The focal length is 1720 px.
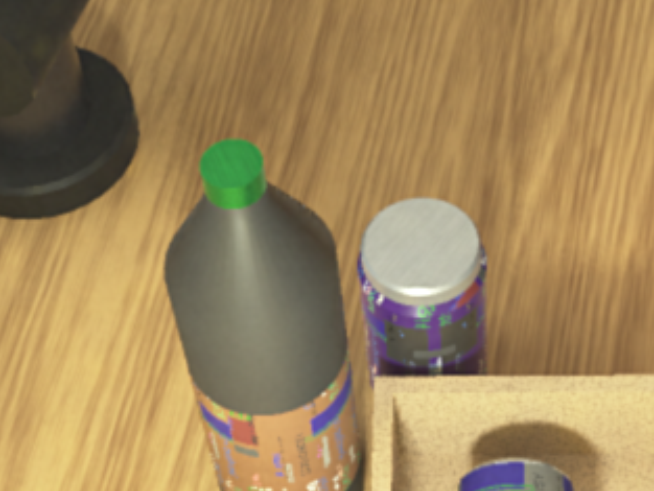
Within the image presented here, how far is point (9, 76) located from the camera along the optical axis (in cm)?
107.1

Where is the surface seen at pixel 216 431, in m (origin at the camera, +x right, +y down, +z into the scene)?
(-0.060, 0.101, 0.938)

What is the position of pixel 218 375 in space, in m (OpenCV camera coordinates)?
(-0.055, 0.066, 0.878)

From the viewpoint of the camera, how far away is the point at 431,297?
0.96m

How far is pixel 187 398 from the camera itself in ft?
3.59

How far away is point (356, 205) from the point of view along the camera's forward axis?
1.18 metres

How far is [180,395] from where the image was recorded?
1.09 m

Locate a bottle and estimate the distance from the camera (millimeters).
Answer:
(268, 352), 853 millimeters

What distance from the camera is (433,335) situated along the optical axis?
987mm

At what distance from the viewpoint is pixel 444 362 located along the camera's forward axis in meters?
1.01

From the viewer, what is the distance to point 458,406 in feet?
3.30

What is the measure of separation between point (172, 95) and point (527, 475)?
0.43 m
